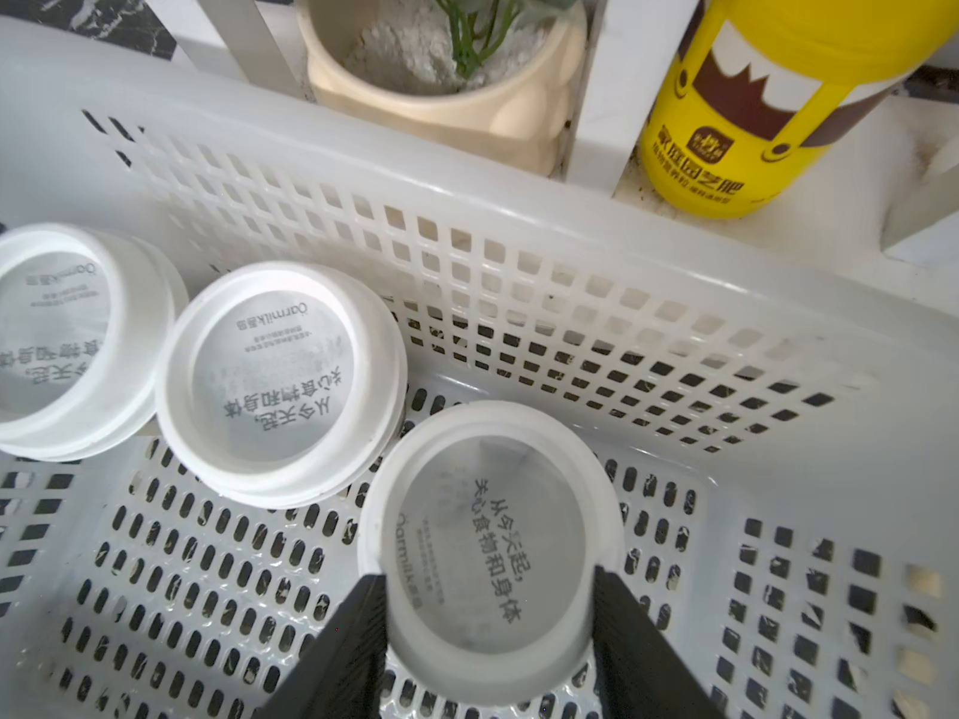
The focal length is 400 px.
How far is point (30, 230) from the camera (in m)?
0.12
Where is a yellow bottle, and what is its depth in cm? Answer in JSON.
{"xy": [781, 71], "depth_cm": 12.3}
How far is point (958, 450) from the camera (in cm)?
10.5
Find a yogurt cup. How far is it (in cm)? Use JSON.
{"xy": [282, 378], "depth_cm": 12.6}
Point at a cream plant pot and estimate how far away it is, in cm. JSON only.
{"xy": [501, 121], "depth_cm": 12.8}
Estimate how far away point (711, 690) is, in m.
0.16
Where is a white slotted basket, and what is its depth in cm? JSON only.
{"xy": [833, 443], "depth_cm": 13.1}
